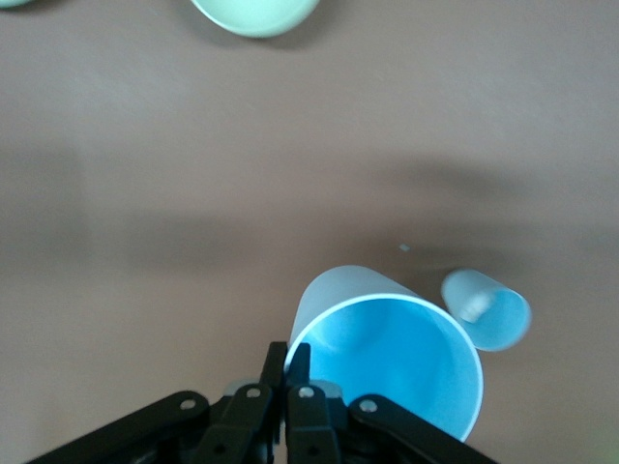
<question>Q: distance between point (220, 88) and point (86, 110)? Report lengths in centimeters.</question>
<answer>Around 15.1 cm, point to point.</answer>
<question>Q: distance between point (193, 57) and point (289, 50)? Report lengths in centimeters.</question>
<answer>Around 10.3 cm, point to point.</answer>
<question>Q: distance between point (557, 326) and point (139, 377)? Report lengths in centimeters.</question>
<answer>Around 57.7 cm, point to point.</answer>
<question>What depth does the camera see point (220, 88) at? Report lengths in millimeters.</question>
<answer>408 mm or so.</answer>
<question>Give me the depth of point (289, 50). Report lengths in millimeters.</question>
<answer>Roughly 399 mm.</answer>
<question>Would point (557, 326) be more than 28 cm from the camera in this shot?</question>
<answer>yes</answer>
